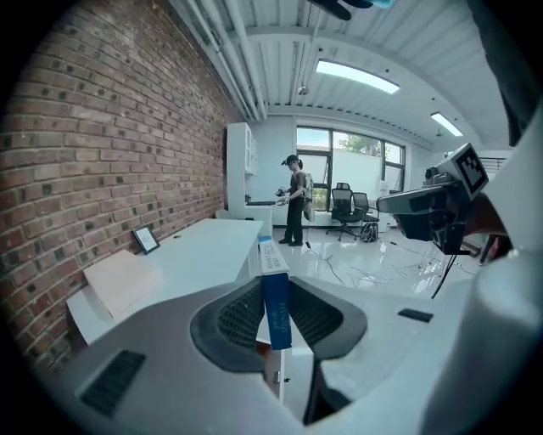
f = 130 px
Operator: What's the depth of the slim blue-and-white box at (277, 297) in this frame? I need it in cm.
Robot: 9.0
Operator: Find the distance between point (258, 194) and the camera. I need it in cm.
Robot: 278.5
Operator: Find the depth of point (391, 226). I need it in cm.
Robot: 291.4
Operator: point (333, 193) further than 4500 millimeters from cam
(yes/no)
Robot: no
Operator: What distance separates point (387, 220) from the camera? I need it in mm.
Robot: 2778
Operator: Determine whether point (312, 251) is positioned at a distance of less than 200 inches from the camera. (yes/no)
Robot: yes
